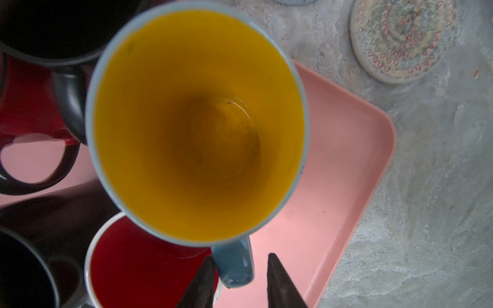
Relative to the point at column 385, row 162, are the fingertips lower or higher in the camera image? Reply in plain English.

In the camera image, the fingertips appear lower than the point at column 385, row 162.

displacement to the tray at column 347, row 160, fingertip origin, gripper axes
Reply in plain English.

122 mm to the right, 8 mm up and 110 mm forward in the hand's frame.

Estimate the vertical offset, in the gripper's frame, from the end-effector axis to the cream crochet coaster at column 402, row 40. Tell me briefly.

Go 115 mm up.

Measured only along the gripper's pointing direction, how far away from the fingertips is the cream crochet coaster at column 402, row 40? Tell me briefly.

Approximately 146 mm.

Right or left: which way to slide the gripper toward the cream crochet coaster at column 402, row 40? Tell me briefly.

right

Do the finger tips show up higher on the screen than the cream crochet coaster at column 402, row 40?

No.

